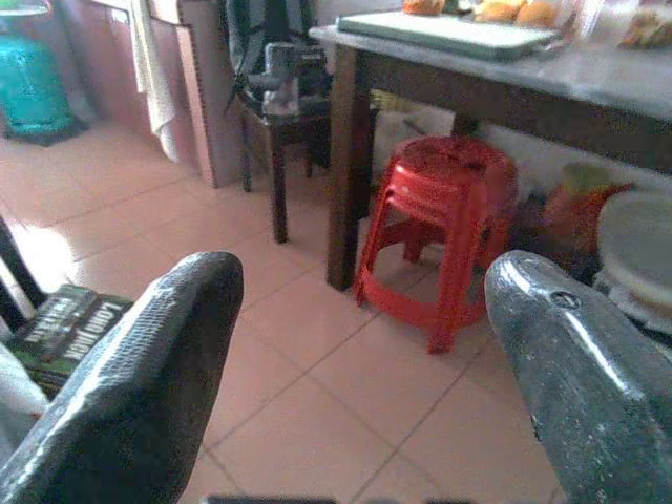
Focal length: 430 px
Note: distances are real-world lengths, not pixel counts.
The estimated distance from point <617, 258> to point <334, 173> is 27.0in.
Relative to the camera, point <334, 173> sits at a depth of 42.0in.
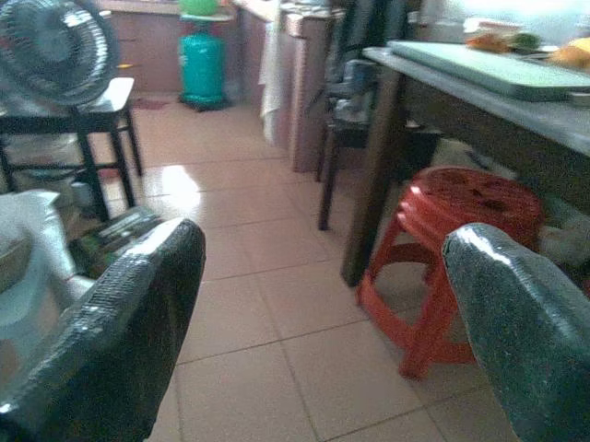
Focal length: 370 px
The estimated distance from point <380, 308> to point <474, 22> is 29.1in.
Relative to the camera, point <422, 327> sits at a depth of 33.7in.
